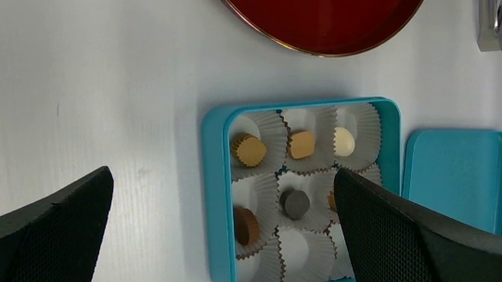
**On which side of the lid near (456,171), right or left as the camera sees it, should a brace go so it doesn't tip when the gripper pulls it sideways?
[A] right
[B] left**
B

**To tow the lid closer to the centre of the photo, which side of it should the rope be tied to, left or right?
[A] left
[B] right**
A

